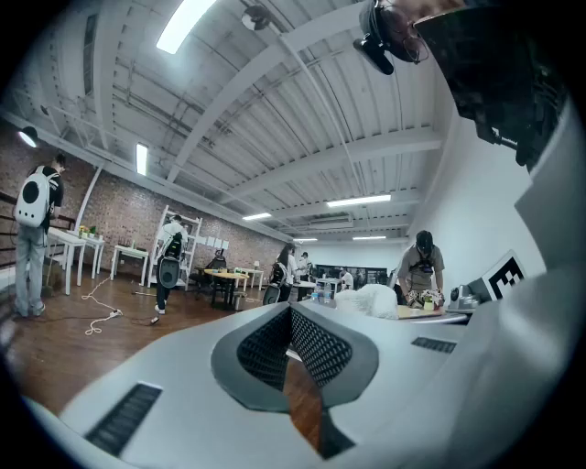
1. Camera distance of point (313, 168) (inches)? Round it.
86 in
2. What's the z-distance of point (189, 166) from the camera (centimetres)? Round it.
264 cm
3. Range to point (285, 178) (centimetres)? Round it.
252 cm
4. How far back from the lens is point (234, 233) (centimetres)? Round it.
483 cm
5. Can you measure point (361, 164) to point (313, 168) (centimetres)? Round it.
93 cm
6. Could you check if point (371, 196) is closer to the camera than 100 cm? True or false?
false
